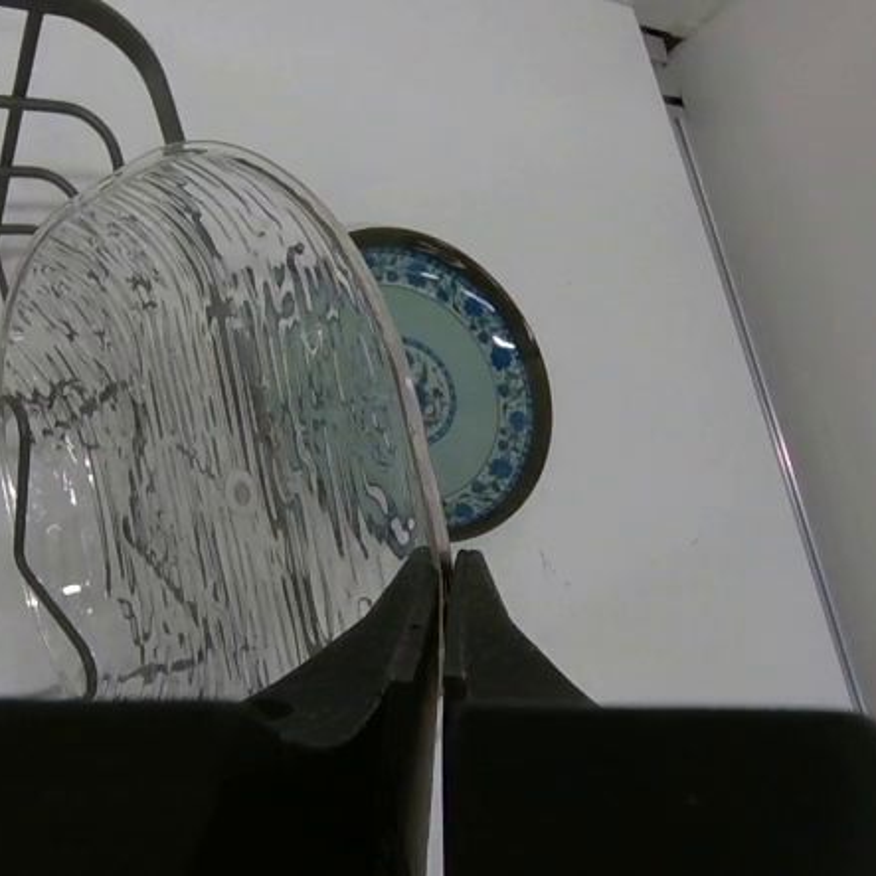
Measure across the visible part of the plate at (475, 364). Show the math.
Physical span ≈ 14.1 cm
Edges: (427, 236), (516, 508)
Span in the image = √((516 − 427)² + (508 − 236)²) = 286 px
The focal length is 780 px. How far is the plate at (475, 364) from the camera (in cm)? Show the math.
Depth = focal length × physical span / span in the image = 780 × 14.1 / 286 = 38.5 cm
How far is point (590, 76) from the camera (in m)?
0.516
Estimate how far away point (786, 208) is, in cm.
58.5
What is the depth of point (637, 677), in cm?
41.9
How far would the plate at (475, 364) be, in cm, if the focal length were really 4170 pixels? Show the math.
Depth = focal length × physical span / span in the image = 4170 × 14.1 / 286 = 205.6 cm
